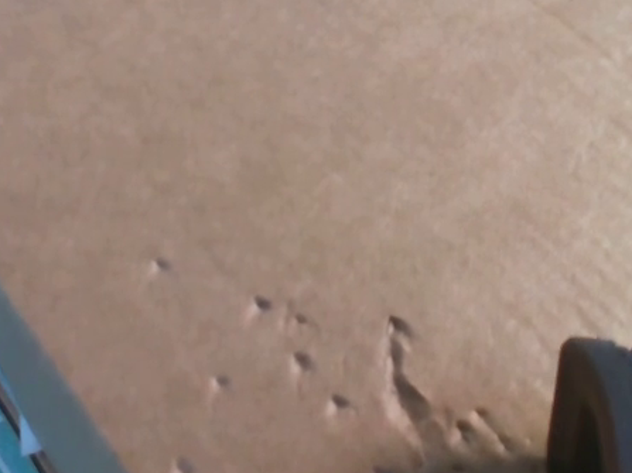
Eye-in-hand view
For the surface at [427, 349] versus the surface at [402, 60], closer to the camera is the surface at [427, 349].
The camera sees the surface at [300, 168] at a depth of fourteen centimetres.
The distance between the lens and the surface at [409, 229] is fourteen centimetres.
The distance from the camera to the surface at [539, 27] is sixteen centimetres.
Of the two, the surface at [405, 396] and the surface at [383, 120], the farther is the surface at [383, 120].
The vector from the surface at [402, 60] to the surface at [300, 168] has a length of three centimetres.
Between the surface at [427, 349] and the surface at [383, 120], the distance is four centimetres.
